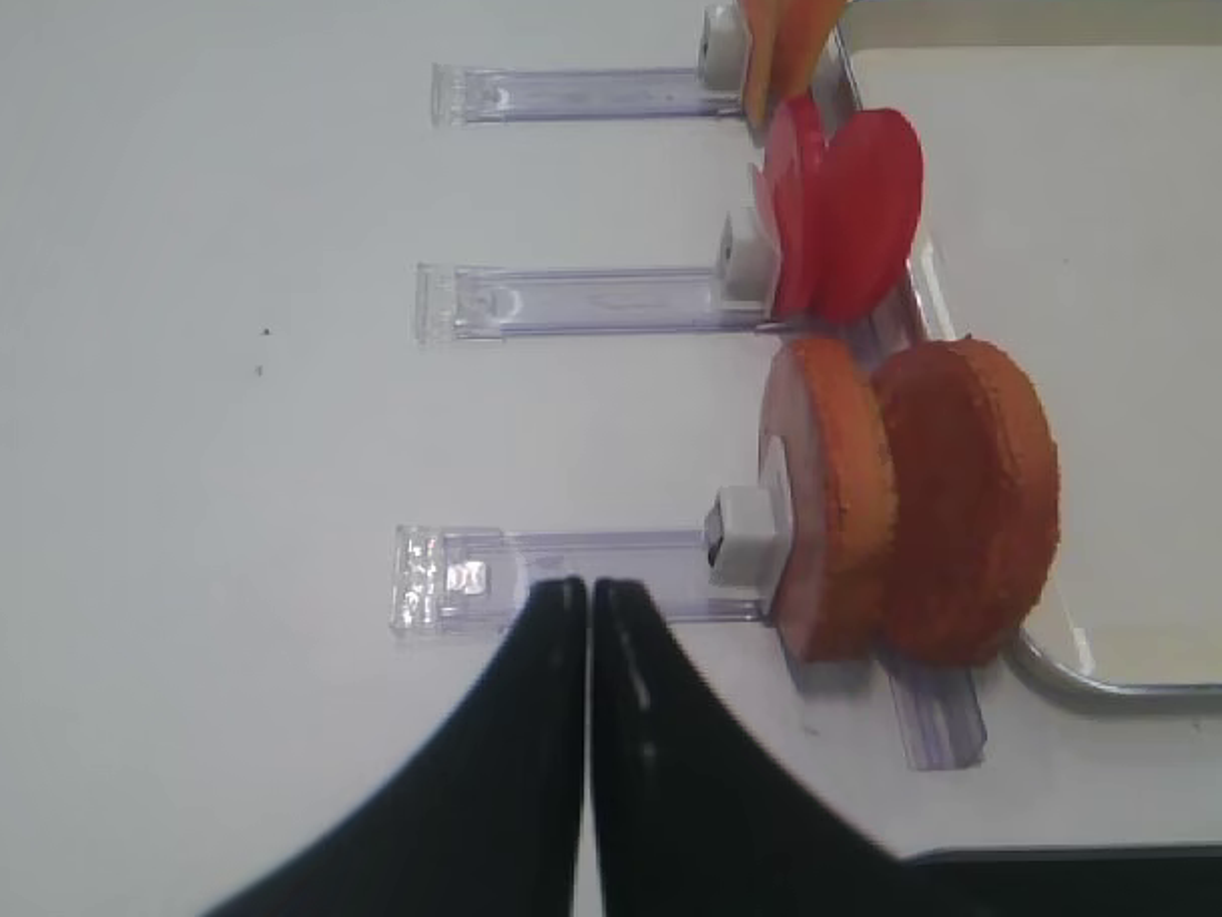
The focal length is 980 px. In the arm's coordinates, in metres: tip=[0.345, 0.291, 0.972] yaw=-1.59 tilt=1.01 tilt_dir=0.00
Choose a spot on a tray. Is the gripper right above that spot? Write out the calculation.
Tray: at (1062, 661)
Where the gripper would land: (608, 907)
Gap right in the image ≈ 0.153 m
Gap up in the image ≈ 0.072 m
Image right, in the arm's axes = (cos(yaw), sin(yaw)) = (cos(-1.59), sin(-1.59)) = (-0.019, -1.000)
Image up, in the arm's axes = (-sin(yaw), cos(yaw)) = (1.000, -0.019)
Move = gap right × image right + gap up × image up = 0.153 × (-0.019, -1.000) + 0.072 × (1.000, -0.019) = (0.069, -0.154) m
Target = tip + move = (0.345, 0.291) + (0.069, -0.154) = (0.414, 0.137) m
Distance to move = √(0.069² + (-0.154)²) = 0.169 m
Lined up (within 0.02 m)? 0.169 ≥ 0.02, so no
